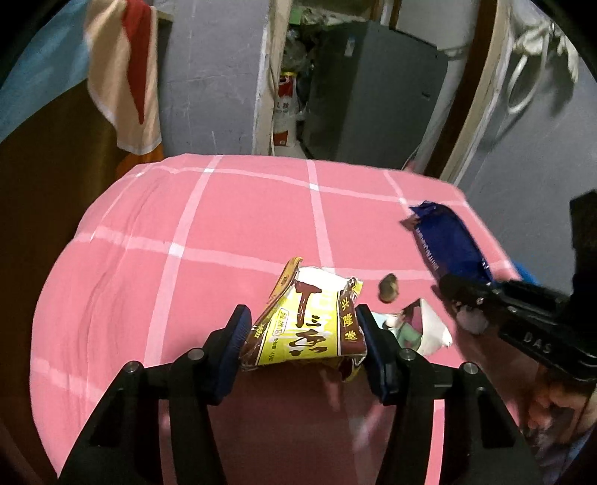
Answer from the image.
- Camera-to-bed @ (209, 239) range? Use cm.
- 15 cm.
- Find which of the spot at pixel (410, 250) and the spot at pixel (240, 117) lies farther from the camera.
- The spot at pixel (240, 117).
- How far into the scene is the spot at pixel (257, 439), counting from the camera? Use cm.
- 8 cm.
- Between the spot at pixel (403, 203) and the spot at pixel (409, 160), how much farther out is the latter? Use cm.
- 80 cm.
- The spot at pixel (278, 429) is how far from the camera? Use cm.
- 8 cm.
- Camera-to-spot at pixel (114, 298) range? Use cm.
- 10 cm.
